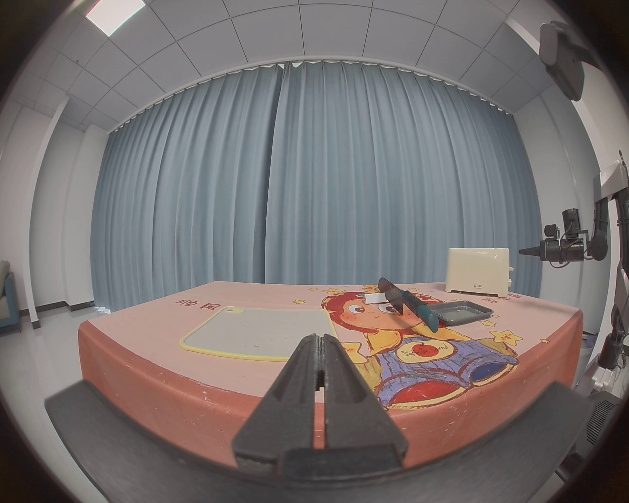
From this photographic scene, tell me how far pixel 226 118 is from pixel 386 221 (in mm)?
1626

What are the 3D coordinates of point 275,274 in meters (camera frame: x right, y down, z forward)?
(-0.276, 0.162, 1.177)

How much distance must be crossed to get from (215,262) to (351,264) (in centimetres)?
103.3

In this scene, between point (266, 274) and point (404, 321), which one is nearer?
point (404, 321)

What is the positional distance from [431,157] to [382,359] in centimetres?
161.1

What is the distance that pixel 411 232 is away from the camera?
3.802 feet

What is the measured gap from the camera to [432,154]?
1.16m

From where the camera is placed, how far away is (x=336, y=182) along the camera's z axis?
1.19 meters

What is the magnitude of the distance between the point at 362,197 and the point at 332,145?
472 millimetres

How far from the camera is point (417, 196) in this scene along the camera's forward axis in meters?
1.18

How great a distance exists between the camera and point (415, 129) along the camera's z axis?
115.1 centimetres

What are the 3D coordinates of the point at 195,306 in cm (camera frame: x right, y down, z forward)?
(-31.0, 14.2, 37.3)

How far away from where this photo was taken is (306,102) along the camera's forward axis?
1.19m

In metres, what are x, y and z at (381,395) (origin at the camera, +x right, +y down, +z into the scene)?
(0.069, 0.149, 0.136)

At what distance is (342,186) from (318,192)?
0.604 ft

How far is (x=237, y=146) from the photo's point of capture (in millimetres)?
1183

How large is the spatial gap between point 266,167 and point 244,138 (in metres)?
0.36

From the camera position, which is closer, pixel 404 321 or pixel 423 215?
pixel 404 321

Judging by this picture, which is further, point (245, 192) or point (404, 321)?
point (245, 192)

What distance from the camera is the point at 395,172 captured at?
1.18 metres

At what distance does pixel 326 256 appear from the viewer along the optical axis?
116.5 centimetres
